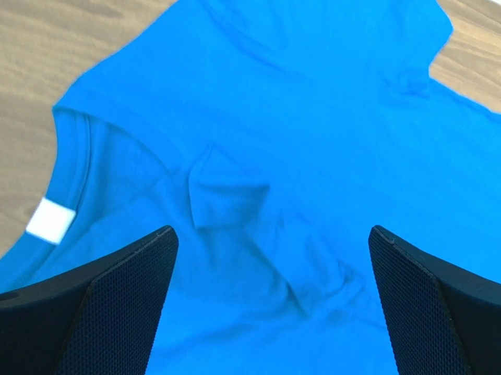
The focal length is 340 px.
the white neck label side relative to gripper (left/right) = Left.
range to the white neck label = 245 mm.
